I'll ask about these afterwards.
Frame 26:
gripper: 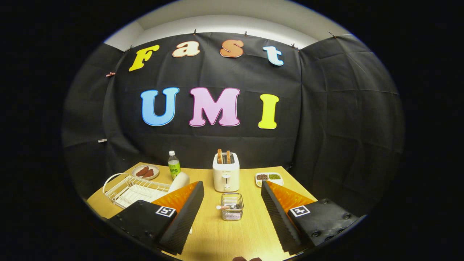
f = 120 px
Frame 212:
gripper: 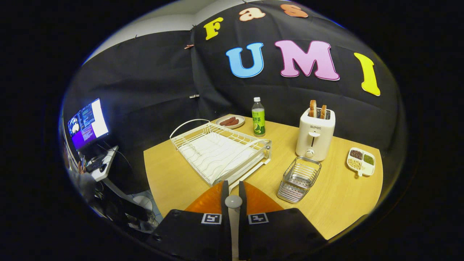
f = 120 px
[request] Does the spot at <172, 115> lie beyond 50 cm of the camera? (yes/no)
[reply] yes
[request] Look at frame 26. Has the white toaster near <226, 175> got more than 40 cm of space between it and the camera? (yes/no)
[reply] yes
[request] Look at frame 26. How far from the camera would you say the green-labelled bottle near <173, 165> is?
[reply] 51.9 cm
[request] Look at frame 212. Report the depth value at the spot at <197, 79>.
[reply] 102.3 cm
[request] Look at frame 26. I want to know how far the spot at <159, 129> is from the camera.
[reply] 73.4 cm
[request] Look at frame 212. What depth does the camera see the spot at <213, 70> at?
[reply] 91.6 cm
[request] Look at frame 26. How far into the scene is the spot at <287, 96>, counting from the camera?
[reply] 90.3 cm
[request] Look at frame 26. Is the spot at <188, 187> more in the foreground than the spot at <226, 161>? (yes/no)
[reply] yes
